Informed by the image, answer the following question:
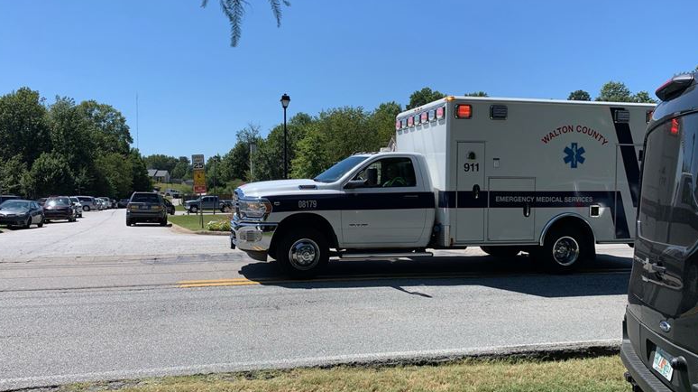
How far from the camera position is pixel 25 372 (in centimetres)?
467

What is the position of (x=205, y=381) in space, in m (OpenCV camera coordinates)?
(-1.19, 1.54, 4.35)

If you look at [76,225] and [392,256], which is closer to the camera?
[392,256]

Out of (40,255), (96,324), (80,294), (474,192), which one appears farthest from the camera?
(40,255)

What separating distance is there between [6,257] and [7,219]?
13.4 meters

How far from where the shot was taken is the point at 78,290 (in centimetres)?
821

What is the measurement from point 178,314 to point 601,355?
4924 mm

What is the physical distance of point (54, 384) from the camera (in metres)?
4.34

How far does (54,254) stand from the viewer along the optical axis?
1275 cm

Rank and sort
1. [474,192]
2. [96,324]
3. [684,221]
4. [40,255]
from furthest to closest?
[40,255] > [474,192] > [96,324] > [684,221]

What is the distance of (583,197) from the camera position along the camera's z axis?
9.68m

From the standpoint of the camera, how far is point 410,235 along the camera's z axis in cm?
938

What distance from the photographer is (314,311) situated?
703cm

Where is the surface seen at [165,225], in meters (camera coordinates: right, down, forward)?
(-9.28, 1.48, 26.58)

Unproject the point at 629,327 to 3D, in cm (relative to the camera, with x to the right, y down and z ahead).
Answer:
(205, 96, 391)

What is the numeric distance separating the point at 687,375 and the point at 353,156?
7486 mm

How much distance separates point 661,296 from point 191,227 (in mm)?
22168

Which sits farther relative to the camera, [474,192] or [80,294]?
[474,192]

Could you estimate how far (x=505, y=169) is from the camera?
9.44 meters

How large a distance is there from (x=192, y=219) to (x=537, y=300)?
90.5 ft

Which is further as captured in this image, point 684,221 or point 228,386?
point 228,386

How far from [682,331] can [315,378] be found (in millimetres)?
2624

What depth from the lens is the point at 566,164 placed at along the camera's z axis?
964cm
